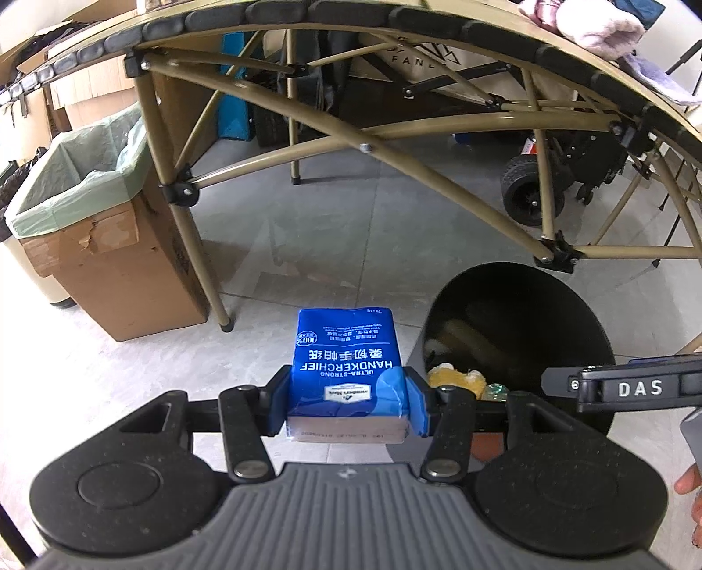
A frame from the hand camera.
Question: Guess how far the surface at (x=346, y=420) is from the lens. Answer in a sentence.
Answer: The image puts the surface at (x=346, y=420) at a depth of 12.1 centimeters.

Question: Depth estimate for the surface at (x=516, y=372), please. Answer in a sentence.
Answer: From the lens, the surface at (x=516, y=372) is about 41.4 centimeters away.

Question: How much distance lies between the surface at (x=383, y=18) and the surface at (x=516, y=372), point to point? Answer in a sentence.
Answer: The distance separating the surface at (x=383, y=18) and the surface at (x=516, y=372) is roughly 45.0 centimeters.

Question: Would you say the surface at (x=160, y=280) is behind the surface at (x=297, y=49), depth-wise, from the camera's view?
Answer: Nope.

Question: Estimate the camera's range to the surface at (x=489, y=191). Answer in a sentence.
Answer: The range from the camera to the surface at (x=489, y=191) is 82.9 centimeters.

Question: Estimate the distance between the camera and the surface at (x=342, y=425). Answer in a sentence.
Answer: The depth at the surface at (x=342, y=425) is 12.3 centimeters.

